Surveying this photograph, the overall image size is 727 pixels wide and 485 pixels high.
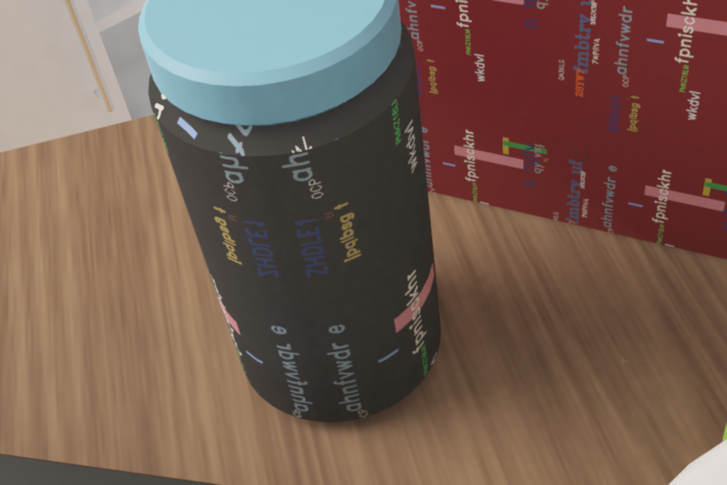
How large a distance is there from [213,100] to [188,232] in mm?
165

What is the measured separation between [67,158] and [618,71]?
23.2 cm

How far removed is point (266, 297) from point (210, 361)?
79mm

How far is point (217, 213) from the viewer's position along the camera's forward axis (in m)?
0.245

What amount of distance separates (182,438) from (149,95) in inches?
4.78

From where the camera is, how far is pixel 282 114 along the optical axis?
0.219m

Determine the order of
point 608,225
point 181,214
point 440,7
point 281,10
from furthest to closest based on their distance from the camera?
point 181,214 → point 608,225 → point 440,7 → point 281,10

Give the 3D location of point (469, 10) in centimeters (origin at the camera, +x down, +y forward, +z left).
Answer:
(-7.2, 30.7, -3.3)

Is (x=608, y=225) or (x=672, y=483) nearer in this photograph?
(x=672, y=483)

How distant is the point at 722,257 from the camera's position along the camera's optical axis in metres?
0.337

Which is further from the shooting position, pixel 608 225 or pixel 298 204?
pixel 608 225

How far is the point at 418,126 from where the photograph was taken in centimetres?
25.3

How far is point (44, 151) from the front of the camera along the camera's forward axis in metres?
0.420

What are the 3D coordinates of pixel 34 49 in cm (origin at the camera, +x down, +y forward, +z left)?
(-22.0, 113.3, 37.6)

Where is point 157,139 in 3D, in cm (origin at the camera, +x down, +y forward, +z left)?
(-4.3, 41.6, 8.6)

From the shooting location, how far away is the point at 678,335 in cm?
31.9

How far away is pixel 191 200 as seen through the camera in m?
0.252

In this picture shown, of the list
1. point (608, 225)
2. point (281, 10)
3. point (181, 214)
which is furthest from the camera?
point (181, 214)

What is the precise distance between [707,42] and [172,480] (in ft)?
0.624

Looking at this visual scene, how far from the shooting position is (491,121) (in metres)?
0.337

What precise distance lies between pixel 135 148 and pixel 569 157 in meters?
0.184

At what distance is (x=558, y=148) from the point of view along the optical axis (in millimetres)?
333
